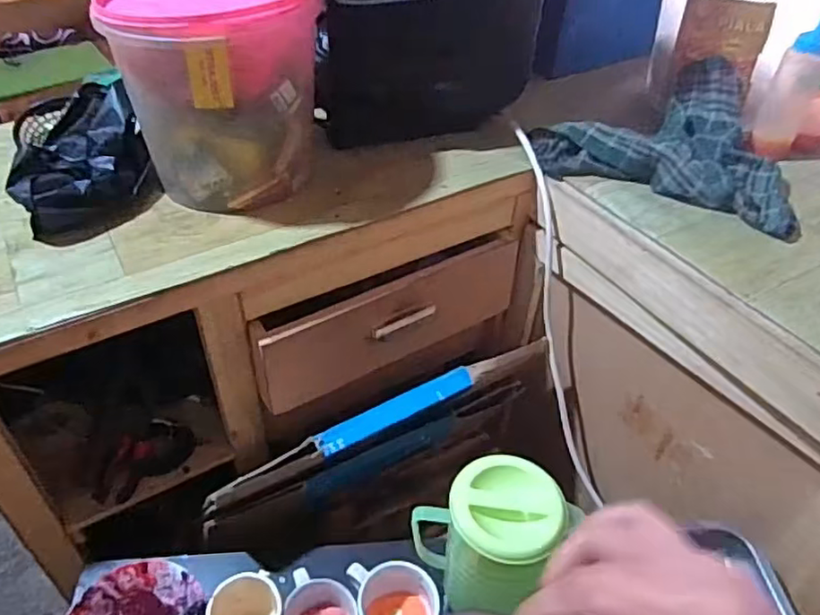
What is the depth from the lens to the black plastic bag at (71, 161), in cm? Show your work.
Edges: (5, 191), (142, 132)
True span parallel to the image plane ≈ 19.2 cm
Span in the image = √((142 − 5)² + (191 − 132)²) = 149 px
Focal length ≈ 620 px
Depth = focal length × true span / span in the image = 620 × 19.2 / 149 = 79.9 cm
